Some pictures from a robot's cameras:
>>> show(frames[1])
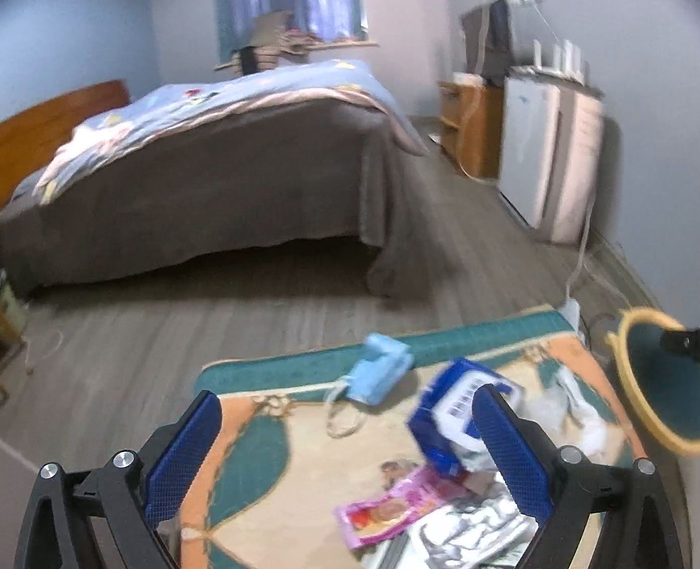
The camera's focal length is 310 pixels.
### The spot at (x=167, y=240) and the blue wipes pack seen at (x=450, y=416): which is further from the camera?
The spot at (x=167, y=240).

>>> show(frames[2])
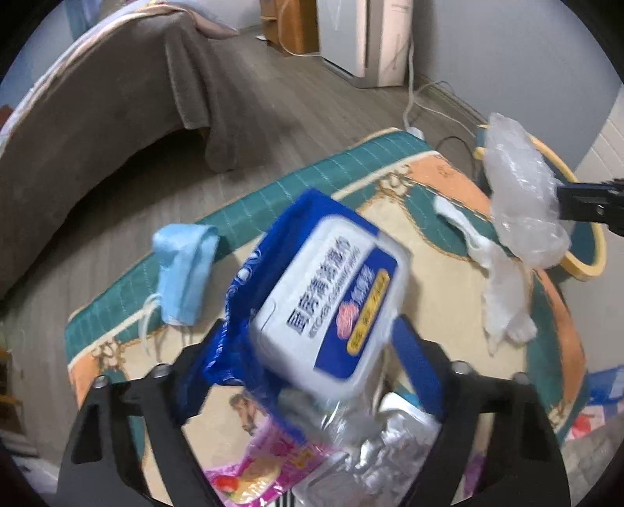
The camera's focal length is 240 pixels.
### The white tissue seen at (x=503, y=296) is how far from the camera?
Roughly 13.5 cm.

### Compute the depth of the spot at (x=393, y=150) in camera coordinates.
Roughly 22.8 cm.

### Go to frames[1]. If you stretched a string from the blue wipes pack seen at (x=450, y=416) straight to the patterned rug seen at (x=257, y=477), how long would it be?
Roughly 19.6 cm.

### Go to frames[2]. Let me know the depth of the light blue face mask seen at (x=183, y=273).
Roughly 15.6 cm.

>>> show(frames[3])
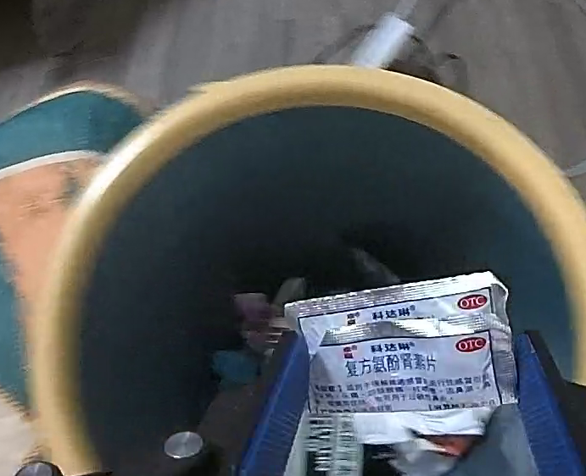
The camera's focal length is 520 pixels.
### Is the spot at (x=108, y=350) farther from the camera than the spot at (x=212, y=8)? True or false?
False.

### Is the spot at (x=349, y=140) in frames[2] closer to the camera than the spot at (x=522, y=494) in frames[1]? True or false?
False.

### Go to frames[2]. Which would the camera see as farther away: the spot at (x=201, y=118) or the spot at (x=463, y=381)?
The spot at (x=201, y=118).

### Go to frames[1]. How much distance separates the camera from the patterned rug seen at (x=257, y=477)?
Roughly 25.9 cm.

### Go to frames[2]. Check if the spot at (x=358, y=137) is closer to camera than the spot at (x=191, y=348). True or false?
False.

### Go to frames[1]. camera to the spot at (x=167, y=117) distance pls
Roughly 69.1 cm.

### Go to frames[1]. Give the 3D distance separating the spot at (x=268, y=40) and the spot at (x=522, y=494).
Roughly 347.5 cm.

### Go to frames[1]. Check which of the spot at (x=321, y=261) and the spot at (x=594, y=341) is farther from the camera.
The spot at (x=321, y=261).

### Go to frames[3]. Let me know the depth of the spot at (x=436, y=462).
Roughly 32.8 cm.

